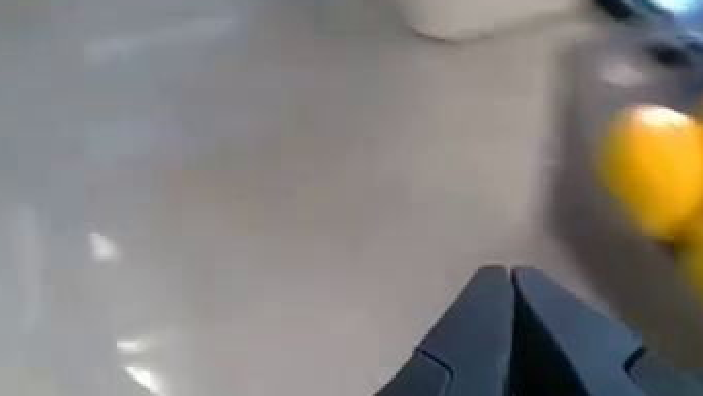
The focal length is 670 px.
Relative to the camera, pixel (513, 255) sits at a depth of 28.0 cm.
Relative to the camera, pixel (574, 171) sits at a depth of 24.7 cm.
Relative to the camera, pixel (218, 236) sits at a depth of 28.9 cm.
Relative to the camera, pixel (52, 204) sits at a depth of 30.3 cm.
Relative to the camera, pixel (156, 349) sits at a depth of 25.6 cm.
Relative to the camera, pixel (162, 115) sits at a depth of 34.0 cm.
